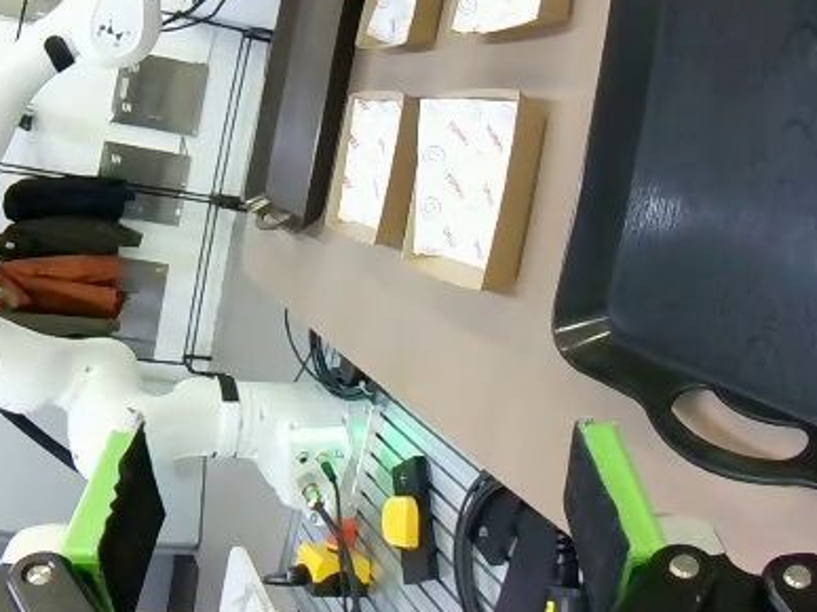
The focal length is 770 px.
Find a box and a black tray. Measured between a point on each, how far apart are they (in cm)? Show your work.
Box: at (465, 161), depth ≈ 59.8 cm
Black tray: at (794, 243), depth ≈ 32.6 cm
Offset in the image plane ≈ 13.5 cm
Depth offset = 59.8 − 32.6 = 27.2 cm
Distance = √(offset in the image plane² + depth offset²) = √(13.5² + 27.2²) = 30.4 cm
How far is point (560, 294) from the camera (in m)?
0.449
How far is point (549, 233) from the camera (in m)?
0.515
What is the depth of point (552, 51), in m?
0.538
